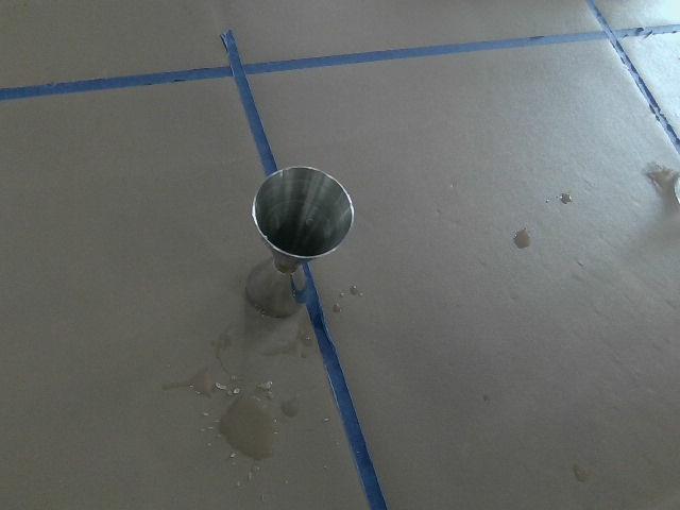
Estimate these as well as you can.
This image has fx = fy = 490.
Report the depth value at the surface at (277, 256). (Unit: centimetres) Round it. 24
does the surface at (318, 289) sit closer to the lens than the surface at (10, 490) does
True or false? false
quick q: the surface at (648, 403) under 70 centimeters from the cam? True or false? true
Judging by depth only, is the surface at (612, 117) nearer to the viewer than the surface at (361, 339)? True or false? false
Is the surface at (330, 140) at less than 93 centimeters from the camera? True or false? true
